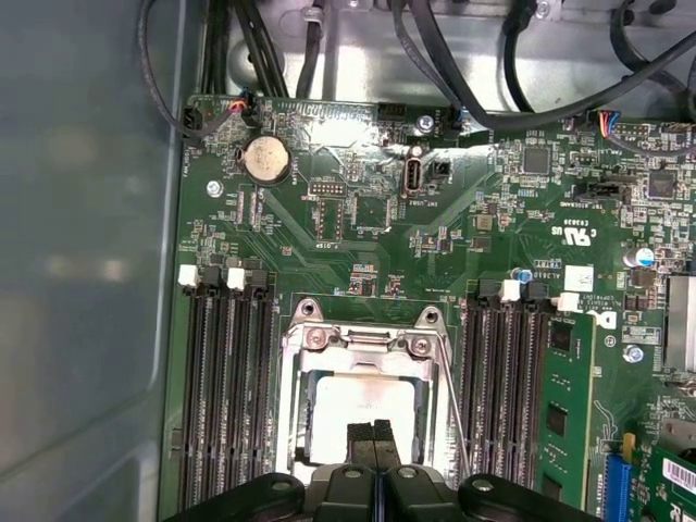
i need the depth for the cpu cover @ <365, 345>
Somewhere near 189 mm.
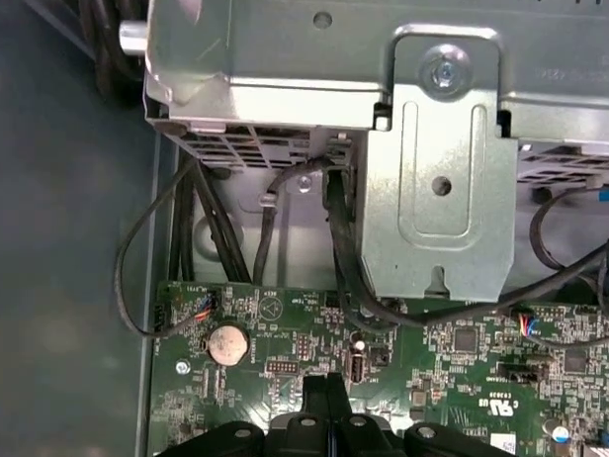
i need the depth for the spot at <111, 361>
Somewhere near 165 mm.
